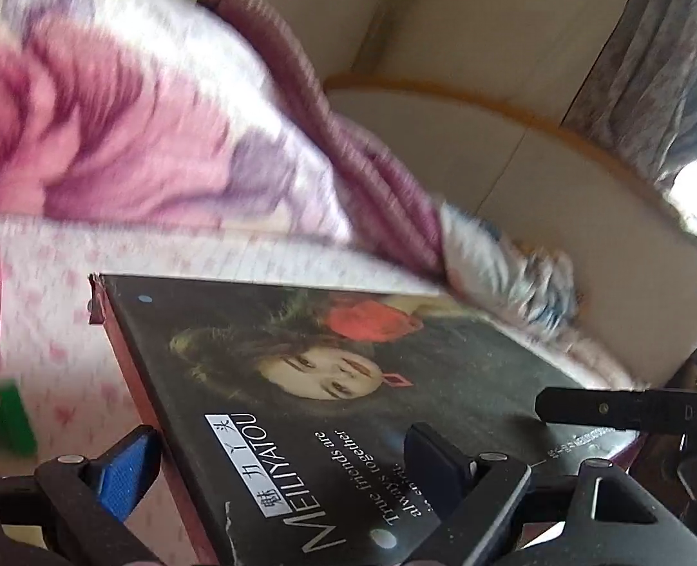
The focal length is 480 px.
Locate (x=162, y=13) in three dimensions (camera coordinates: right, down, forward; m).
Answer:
(-0.242, -0.380, 0.556)

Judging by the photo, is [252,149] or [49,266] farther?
[252,149]

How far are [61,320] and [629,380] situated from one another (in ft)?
3.657

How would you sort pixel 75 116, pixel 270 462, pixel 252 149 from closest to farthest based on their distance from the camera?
1. pixel 270 462
2. pixel 75 116
3. pixel 252 149

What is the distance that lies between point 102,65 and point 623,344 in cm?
117.2

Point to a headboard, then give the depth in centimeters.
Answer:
[546, 158], 118.9 centimeters

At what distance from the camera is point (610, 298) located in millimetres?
1063

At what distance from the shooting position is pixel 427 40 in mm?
1501

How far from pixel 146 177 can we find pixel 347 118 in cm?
111.3

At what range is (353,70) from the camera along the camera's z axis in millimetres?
1657

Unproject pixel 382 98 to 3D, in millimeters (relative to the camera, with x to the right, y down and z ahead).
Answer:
(122, -590, 1470)

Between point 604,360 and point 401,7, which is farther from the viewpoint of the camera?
point 401,7

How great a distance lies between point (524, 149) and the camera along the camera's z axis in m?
1.223

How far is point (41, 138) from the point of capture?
393mm

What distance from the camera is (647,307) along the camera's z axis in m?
1.011

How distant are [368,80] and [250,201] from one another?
3.533 ft

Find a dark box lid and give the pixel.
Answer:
[353, 390]

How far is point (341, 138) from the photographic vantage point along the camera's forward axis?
0.806 m

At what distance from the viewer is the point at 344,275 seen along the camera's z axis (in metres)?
0.740
